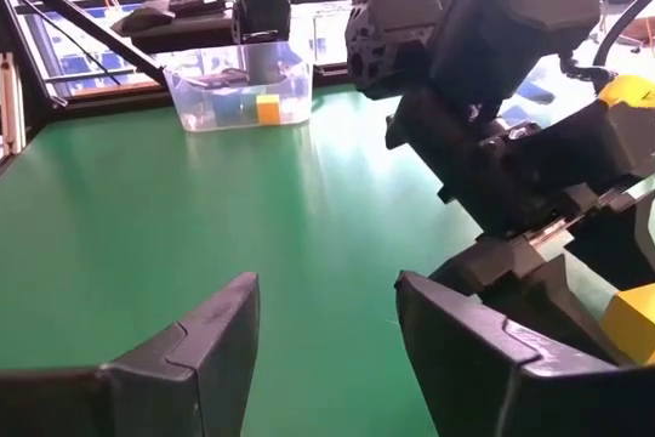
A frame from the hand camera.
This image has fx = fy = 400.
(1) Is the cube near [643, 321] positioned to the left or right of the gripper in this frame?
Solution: Easy: right.
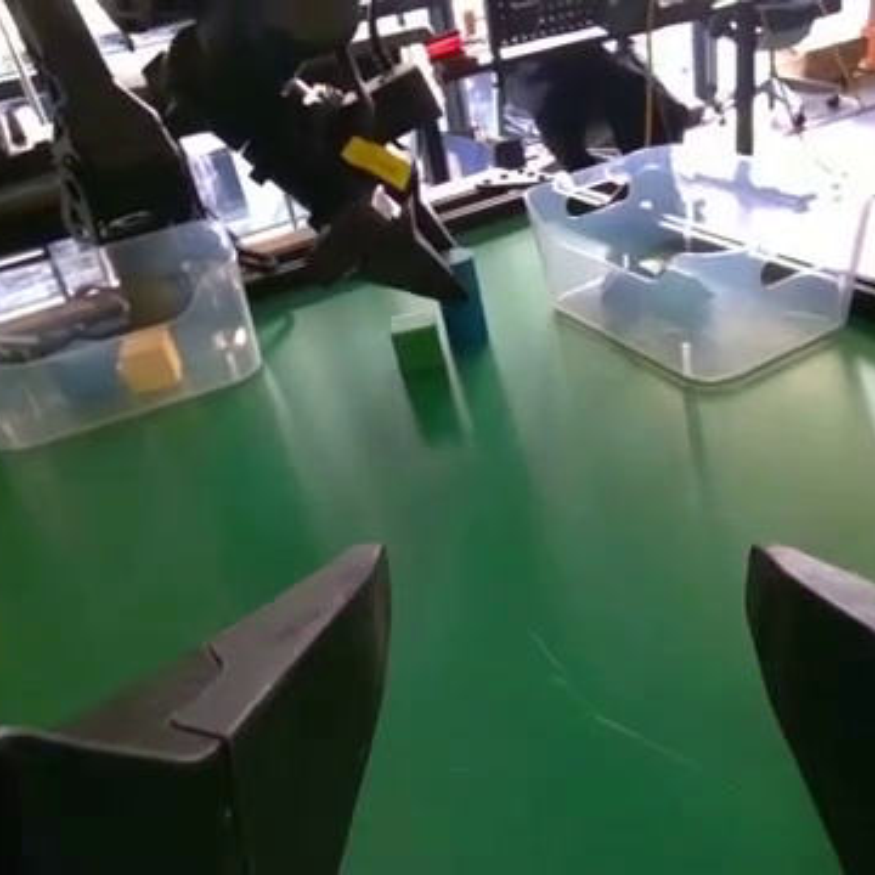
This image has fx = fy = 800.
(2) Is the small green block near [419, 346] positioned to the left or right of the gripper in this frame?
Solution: Easy: left.
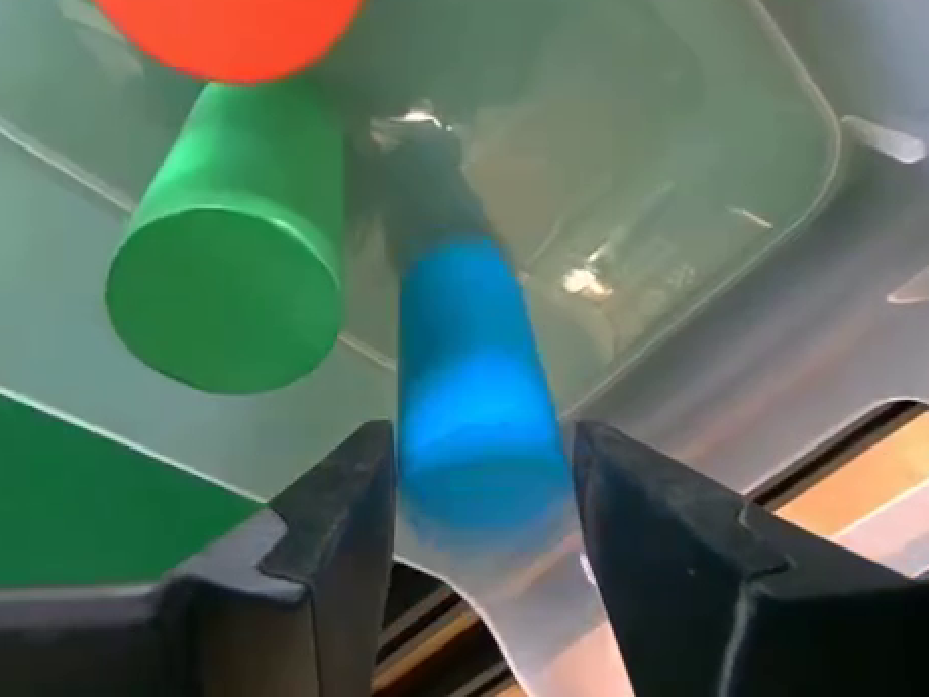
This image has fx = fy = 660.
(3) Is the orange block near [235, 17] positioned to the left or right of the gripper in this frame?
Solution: Easy: left.
